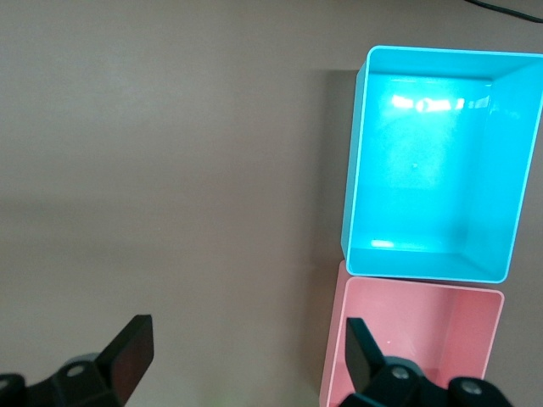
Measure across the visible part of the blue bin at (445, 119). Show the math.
True span ≈ 32.1 cm
Edge pixels: (431, 278), (453, 50)
Apparent span = √((453 - 431)² + (278 - 50)²) = 229 px
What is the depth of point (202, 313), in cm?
61.2
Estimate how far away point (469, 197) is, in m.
0.562
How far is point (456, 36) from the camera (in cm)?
51.2
